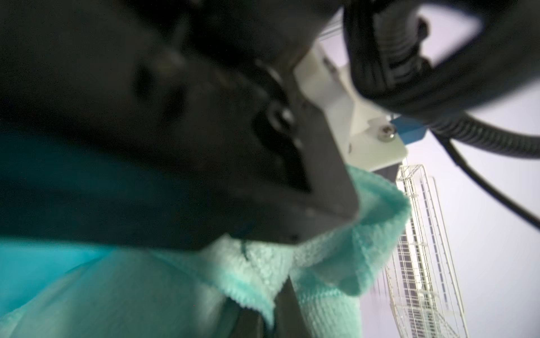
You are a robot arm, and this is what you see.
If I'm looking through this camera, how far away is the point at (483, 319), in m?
0.374 meters
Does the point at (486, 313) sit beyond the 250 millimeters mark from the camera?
Yes
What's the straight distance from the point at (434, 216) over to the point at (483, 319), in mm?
190 millimeters
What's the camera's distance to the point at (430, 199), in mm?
446 millimeters
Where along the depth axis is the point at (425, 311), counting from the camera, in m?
0.412 meters
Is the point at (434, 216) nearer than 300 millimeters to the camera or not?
No
